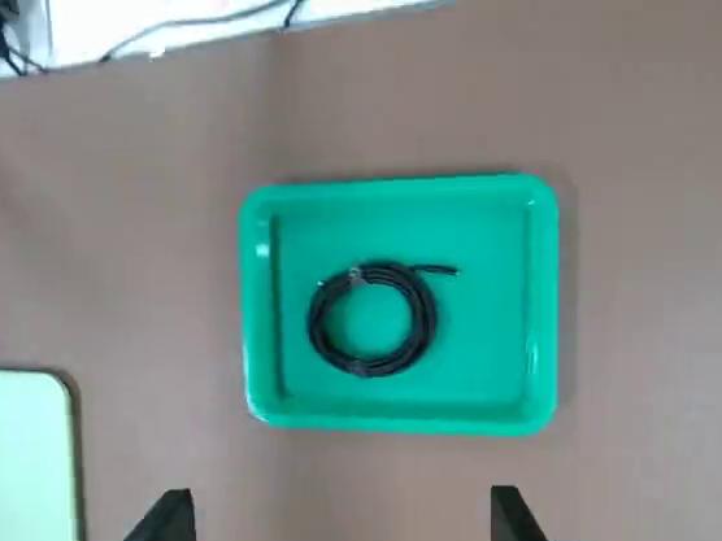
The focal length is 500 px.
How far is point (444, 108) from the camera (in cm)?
52.5
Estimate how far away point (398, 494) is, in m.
0.575
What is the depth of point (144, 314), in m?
0.616
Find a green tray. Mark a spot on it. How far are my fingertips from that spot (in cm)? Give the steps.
Where the fingertips would meet: at (346, 489), depth ≈ 15.6 cm
Green tray: at (543, 304), depth ≈ 50.9 cm
Forward = object depth − fingertip depth = 50.9 − 15.6 = 35.3 cm
Right of the fingertips ≈ 18.0 cm
Down from the fingertips ≈ -6.4 cm
Straight-line distance = √(forward² + right² + down²) = √(35.3² + 18.0² + (-6.4)²) = 40.1 cm
